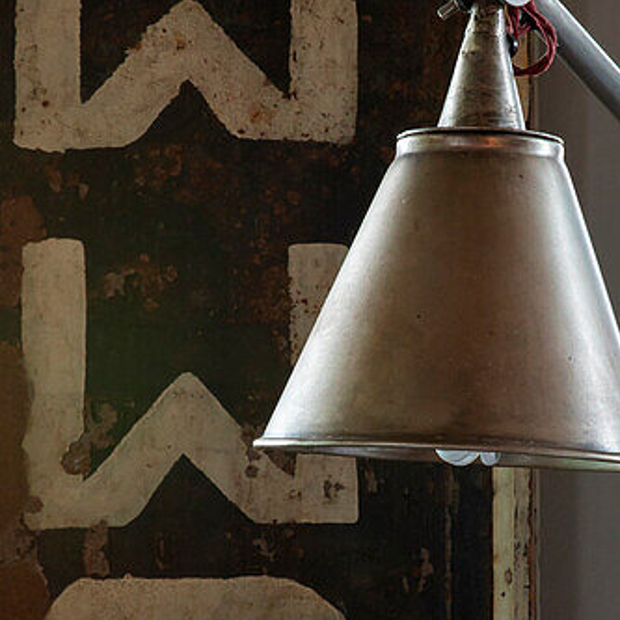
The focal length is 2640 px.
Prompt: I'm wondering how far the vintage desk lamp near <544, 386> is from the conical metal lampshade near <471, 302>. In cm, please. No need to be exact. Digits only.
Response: 5

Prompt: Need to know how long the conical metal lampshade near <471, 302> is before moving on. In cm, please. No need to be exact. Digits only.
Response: 21

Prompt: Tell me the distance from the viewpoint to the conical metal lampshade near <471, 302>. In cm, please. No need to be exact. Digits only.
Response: 121

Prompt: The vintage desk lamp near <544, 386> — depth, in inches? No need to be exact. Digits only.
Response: 47

